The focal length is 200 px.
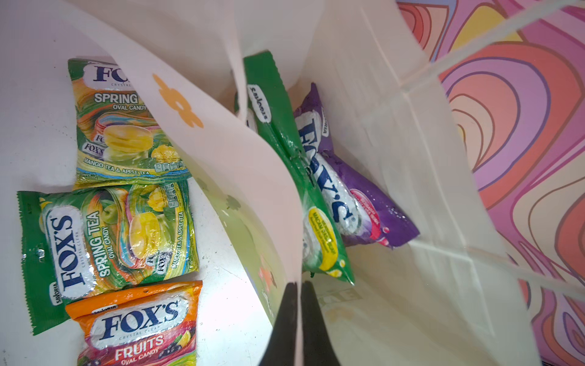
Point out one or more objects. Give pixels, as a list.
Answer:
- green packet [282, 142]
- purple packet [364, 196]

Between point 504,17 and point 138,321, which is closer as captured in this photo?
point 138,321

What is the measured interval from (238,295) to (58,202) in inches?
9.59

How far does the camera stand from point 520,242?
1.361 ft

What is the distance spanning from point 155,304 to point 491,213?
0.630m

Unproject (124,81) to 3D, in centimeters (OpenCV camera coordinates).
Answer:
(-20.6, -11.2, 24.8)

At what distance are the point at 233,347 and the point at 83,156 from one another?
1.029 ft

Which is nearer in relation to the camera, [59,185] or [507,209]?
[59,185]

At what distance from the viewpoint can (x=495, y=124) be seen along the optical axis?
1.287 ft

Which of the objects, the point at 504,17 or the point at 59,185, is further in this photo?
the point at 504,17

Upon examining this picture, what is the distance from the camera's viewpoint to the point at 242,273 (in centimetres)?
32.1

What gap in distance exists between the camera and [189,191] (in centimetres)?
30.0

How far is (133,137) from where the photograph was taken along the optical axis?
248 mm

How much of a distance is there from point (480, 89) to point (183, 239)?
1.894ft

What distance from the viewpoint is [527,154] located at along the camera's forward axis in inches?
14.30

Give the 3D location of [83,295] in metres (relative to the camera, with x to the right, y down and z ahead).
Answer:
(-0.235, 0.121, 0.228)

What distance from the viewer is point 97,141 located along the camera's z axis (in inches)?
9.41

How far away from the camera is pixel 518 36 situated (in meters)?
0.334
